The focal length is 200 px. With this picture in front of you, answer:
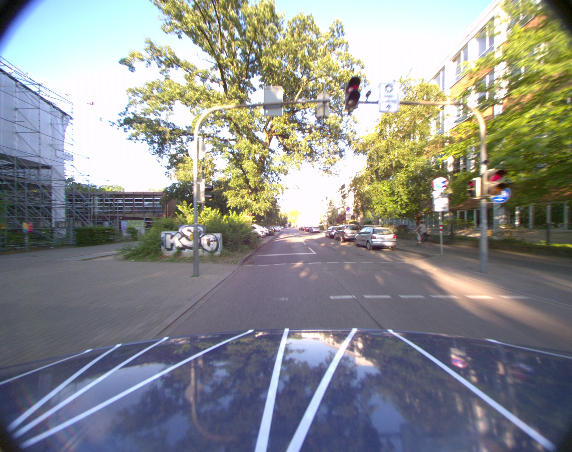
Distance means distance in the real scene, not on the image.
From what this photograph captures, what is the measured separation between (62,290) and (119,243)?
13991mm

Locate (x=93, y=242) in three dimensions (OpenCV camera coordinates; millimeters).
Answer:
(-13860, 1018, 14385)

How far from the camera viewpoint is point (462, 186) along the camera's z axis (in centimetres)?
849

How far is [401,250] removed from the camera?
1484 centimetres

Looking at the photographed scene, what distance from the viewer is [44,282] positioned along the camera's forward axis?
5.80 m

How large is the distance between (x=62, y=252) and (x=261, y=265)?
39.6 ft

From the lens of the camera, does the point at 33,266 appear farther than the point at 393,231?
No

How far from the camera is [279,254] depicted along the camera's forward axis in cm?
1184

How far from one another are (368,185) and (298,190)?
918 cm

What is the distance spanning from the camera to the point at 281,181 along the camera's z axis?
18293 millimetres

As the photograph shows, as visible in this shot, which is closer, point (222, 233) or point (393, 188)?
point (222, 233)

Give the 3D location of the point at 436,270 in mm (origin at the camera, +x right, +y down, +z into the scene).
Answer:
(6322, 1759, 8478)

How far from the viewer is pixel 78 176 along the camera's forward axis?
75.7ft

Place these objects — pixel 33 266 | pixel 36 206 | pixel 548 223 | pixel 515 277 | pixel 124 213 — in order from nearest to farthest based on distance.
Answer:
pixel 515 277 → pixel 33 266 → pixel 548 223 → pixel 36 206 → pixel 124 213

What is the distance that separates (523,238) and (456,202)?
4.97 m

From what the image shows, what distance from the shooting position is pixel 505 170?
20.8 feet

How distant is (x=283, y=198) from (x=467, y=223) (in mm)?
16048

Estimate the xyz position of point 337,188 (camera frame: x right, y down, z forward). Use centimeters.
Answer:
(1562, -1237, 6195)

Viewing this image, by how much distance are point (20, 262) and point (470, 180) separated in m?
19.5

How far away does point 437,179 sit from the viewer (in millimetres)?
15022

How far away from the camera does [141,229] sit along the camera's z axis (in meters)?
21.7

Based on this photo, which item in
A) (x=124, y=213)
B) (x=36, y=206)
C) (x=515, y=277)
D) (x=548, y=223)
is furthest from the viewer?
(x=124, y=213)

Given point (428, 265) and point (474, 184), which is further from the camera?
point (428, 265)
